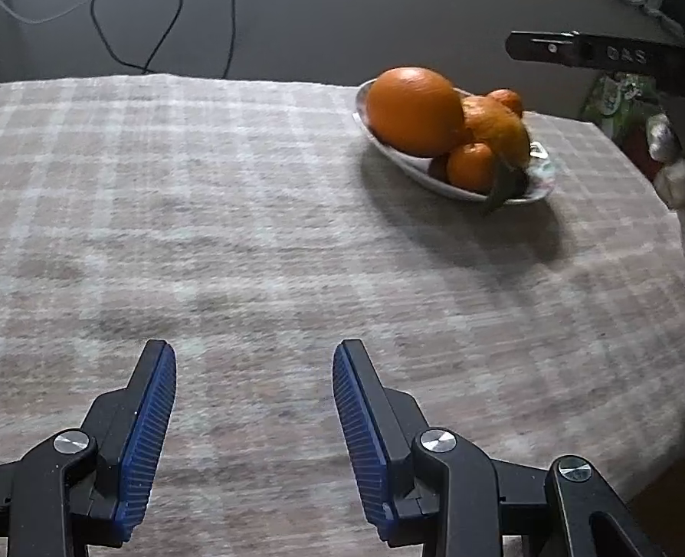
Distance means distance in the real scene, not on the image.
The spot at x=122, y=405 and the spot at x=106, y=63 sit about 26 in from each other.
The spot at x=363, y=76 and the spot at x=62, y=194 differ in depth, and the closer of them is the spot at x=62, y=194.
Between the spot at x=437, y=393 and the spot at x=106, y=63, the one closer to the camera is the spot at x=437, y=393.
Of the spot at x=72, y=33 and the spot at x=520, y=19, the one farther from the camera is the spot at x=520, y=19.
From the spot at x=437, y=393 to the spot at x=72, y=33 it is 26 in.
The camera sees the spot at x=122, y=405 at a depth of 3 in.
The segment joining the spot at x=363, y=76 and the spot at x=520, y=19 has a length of 13 in.
